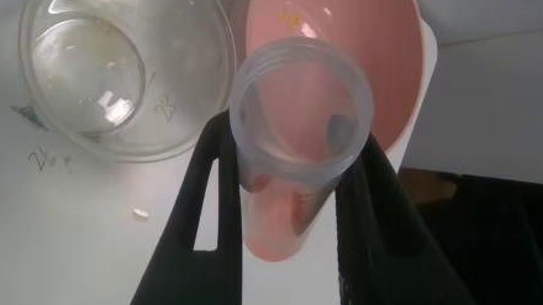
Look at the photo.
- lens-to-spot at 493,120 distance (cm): 55.6
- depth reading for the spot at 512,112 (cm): 52.0
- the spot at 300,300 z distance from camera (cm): 33.7
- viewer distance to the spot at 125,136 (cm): 24.3
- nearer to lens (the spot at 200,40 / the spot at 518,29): spot at 200,40
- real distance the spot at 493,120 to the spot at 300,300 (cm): 39.1
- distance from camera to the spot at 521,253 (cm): 76.0
